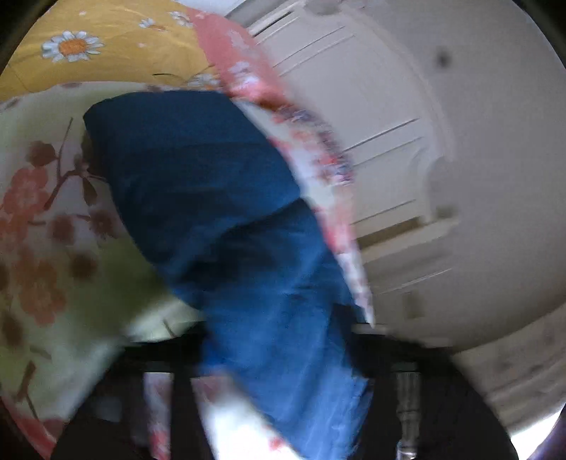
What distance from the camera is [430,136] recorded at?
0.735m

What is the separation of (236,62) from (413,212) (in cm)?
95.7

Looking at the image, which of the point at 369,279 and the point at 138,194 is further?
the point at 369,279

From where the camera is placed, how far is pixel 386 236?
37.14 inches

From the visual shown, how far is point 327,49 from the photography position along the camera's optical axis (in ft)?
2.635

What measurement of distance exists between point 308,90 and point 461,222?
3.207 ft

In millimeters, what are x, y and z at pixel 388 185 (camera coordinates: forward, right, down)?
(881, 465, -216)

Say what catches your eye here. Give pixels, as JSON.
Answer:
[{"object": "sleeve", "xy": [255, 255]}]

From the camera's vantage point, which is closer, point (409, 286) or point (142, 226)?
point (142, 226)

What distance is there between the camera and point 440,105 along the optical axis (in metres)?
0.680

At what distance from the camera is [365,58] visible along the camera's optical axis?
743 millimetres

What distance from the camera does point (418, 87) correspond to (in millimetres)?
683

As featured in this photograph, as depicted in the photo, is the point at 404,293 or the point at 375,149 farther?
the point at 404,293

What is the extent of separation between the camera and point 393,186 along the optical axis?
87.4 cm

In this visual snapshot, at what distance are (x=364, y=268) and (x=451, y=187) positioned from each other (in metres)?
0.597

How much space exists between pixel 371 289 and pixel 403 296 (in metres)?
0.184

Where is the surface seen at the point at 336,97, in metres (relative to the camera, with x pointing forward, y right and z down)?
(0.868, 0.247, -0.646)

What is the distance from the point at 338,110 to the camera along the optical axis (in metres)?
0.885
